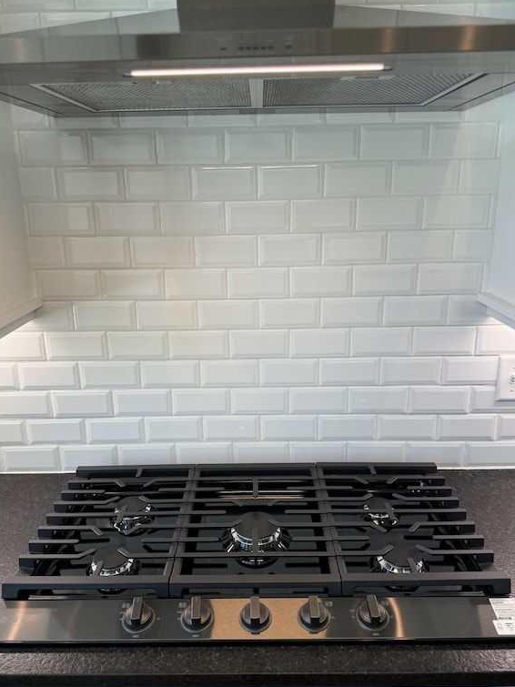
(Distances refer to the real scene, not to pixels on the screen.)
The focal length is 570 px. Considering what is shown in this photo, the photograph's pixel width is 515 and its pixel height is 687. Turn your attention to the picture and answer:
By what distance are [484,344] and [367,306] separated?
1.04 ft

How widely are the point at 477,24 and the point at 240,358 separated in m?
0.89

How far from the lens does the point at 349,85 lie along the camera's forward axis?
102 centimetres

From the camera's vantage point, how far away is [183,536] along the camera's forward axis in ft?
3.88

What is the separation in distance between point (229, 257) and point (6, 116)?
588 millimetres

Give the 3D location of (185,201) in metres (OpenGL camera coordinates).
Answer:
(-0.17, 0.34, -1.37)

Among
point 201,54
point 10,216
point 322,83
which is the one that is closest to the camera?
point 201,54

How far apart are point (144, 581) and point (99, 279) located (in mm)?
726

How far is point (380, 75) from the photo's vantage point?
91 centimetres

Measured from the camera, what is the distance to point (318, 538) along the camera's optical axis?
117 centimetres

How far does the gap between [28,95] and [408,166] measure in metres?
0.83

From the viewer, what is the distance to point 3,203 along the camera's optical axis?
1.25 meters

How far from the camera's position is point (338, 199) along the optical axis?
1.37 metres

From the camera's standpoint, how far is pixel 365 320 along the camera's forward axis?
1.44 metres

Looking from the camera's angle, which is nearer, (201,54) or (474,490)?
(201,54)

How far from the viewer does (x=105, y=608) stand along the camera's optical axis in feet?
3.34

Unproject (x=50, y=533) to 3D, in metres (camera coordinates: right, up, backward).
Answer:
(-0.44, -0.40, -1.20)

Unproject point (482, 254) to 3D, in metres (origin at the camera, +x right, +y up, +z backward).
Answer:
(0.55, 0.22, -1.40)

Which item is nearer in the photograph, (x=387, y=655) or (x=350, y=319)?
(x=387, y=655)

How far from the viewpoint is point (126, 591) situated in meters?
1.08

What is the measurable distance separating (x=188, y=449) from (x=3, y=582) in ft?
1.86

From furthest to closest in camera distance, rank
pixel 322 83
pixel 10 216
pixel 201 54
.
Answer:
1. pixel 10 216
2. pixel 322 83
3. pixel 201 54

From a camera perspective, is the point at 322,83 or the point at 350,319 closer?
the point at 322,83
